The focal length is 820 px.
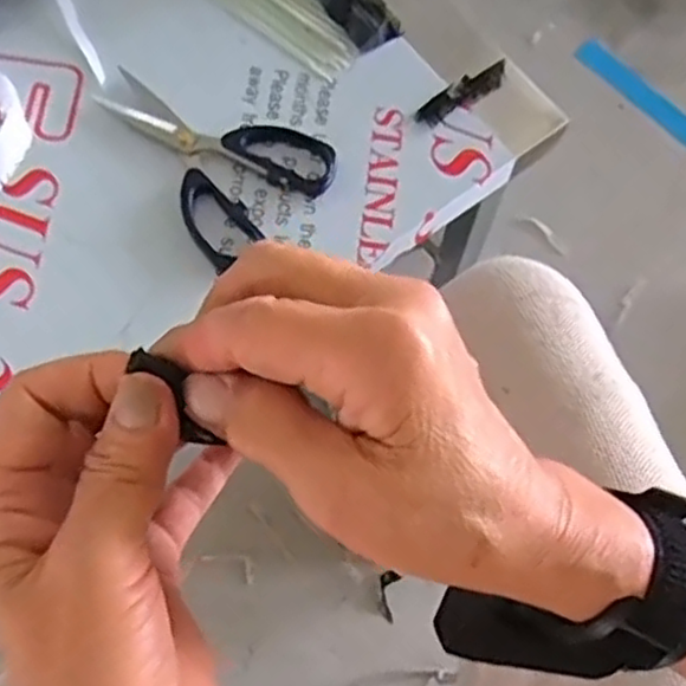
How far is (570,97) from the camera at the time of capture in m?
1.239

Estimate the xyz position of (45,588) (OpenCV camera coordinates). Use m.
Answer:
(-0.080, 0.066, 0.214)

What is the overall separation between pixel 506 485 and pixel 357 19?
1.735ft

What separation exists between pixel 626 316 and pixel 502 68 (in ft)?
1.696

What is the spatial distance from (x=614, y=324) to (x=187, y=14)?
0.669m

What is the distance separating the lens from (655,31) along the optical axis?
1.255m

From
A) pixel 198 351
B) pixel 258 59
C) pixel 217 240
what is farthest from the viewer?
pixel 258 59

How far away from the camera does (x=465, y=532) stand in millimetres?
227

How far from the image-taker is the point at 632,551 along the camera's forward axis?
0.812 feet

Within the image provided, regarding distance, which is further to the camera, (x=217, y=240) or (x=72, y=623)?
(x=217, y=240)

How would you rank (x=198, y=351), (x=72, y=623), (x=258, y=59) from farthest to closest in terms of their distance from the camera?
(x=258, y=59) → (x=198, y=351) → (x=72, y=623)

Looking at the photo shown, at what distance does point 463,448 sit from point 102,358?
0.362ft

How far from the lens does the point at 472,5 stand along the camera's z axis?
130.9 cm

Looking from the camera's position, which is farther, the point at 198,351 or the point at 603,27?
the point at 603,27

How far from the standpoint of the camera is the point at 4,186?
60.4 cm

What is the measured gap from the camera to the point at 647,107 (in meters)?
1.222

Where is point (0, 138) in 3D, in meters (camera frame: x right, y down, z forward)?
(-0.251, -0.148, 0.618)

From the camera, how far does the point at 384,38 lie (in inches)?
26.52

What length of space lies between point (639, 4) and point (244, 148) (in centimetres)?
91.0

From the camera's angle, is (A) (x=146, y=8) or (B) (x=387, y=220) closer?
(B) (x=387, y=220)

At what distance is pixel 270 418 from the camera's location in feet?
0.755

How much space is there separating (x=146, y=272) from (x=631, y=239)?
80.8cm

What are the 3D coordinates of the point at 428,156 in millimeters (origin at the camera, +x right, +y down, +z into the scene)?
(64, -137, 635)
